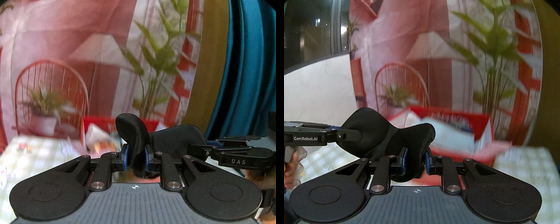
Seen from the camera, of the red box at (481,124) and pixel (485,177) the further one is the red box at (481,124).
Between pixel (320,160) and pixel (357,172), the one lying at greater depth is pixel (320,160).
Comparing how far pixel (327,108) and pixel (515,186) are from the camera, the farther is pixel (327,108).
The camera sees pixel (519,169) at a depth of twenty-nine centimetres.
